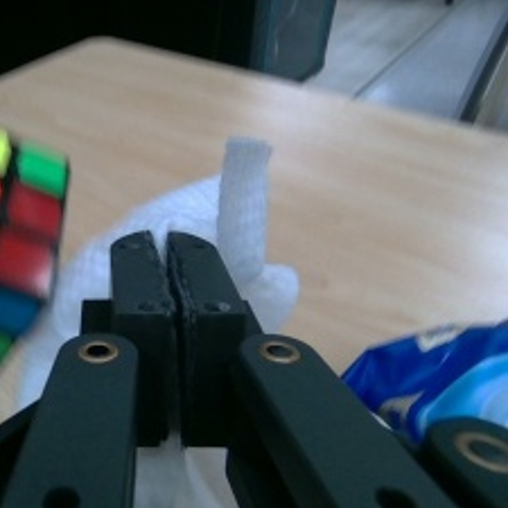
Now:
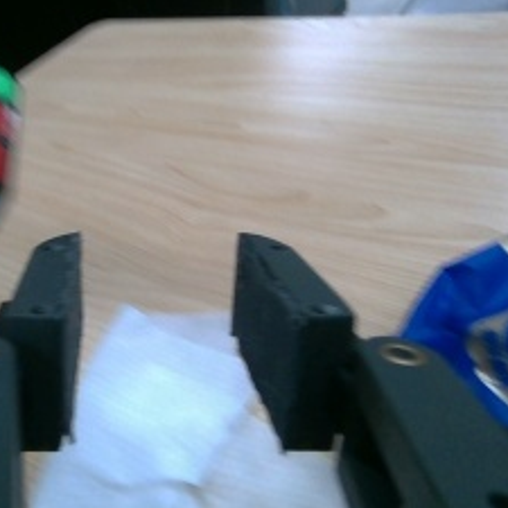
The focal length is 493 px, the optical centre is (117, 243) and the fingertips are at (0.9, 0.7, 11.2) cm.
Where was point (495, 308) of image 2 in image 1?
[403, 391]
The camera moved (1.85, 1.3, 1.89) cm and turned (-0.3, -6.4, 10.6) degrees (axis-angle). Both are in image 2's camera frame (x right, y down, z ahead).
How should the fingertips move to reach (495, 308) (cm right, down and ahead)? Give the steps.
In image 1: (403, 391)
Lens distortion: small
With the camera's turn undone = (403, 391) rotated by (0.3, 6.4, -10.6) degrees = (506, 335)
Parallax in y = 335 - 308 = 27 px
Pixels from centre = 335 - 243 = 92 px
Depth = (focal length * move down - pixels from centre * move ahead) / parallax = (493 * 1.3 - 92 * 1.89) / 27 = (640.9 - 173.88) / 27 = 467.02 / 27 = 17.3 cm
Right of the camera = (x - centre x) * depth / focal length = (495 - 117) * 17.3 / 493 = 13.3 cm
Down from the camera = (y - centre y) * depth / focal length = (308 - 243) * 17.3 / 493 = 2.3 cm
From the fingertips = (right, down, depth) - fingertips = (13.3, 2.3, 17.3) - (0.9, 0.7, 11.2) = (12.4, 1.6, 6.1) cm
Between the fingers? no
